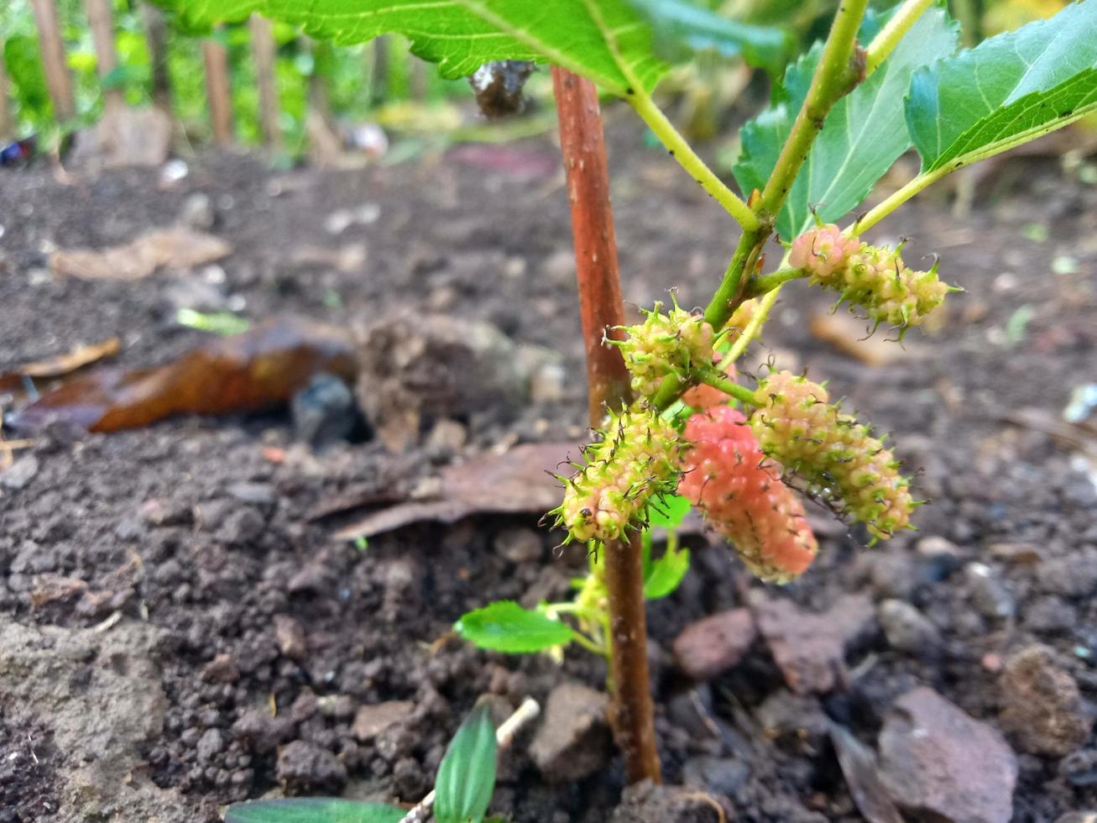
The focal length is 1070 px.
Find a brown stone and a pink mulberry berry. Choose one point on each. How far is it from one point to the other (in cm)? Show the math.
Brown stone: pixel (1042, 705), depth ≈ 20.4 cm
Pink mulberry berry: pixel (746, 496), depth ≈ 15.3 cm
Offset in the image plane ≈ 7.9 cm
Depth offset = 20.4 - 15.3 = 5.1 cm
Straight-line distance = sqrt(offset in the image plane^2 + depth offset^2) = sqrt(7.9^2 + 5.1^2) = 9.4 cm
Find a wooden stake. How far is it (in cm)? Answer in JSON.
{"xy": [607, 395], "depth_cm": 16.3}
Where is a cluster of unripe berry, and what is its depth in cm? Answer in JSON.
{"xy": [868, 276], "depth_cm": 13.2}
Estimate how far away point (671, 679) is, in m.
0.218
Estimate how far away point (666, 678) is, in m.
0.218
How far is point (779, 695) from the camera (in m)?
0.216
